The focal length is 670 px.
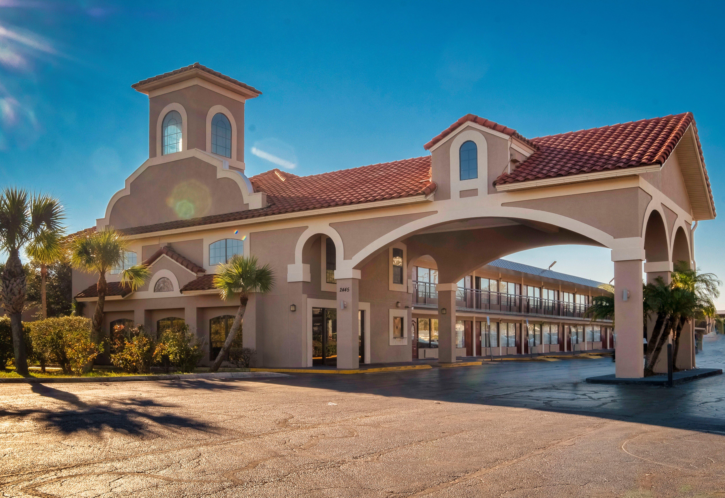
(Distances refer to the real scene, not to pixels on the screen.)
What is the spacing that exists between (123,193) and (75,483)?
26.6 metres

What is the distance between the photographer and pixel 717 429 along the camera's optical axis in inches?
394

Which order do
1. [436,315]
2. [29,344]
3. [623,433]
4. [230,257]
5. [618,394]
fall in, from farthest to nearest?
1. [436,315]
2. [230,257]
3. [29,344]
4. [618,394]
5. [623,433]

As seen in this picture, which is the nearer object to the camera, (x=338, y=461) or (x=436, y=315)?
(x=338, y=461)

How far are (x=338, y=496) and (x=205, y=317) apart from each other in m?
21.8

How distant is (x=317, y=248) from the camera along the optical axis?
2630 cm

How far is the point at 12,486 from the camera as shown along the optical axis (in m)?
6.27

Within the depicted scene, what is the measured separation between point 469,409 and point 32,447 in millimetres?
7400

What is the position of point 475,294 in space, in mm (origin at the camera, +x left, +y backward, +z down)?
(-7315, -43625, 2954)

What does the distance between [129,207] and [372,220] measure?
44.2 ft

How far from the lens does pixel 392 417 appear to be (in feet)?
36.7

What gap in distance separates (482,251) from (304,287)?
810 centimetres

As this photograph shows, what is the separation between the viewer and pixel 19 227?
19.6 meters

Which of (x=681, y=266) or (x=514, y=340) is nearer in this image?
(x=681, y=266)

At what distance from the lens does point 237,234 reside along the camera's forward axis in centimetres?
2680

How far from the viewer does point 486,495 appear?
241 inches

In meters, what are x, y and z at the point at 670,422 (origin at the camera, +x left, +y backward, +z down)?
(-4.92, -10.73, 2.77)

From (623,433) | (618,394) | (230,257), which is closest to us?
(623,433)

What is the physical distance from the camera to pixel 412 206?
73.7ft

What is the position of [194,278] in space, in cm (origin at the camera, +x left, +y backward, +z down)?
(669, -2686, 117)

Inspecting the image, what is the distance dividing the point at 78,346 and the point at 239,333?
6.94 m

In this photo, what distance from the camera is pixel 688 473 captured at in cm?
704

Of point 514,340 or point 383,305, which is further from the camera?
point 514,340
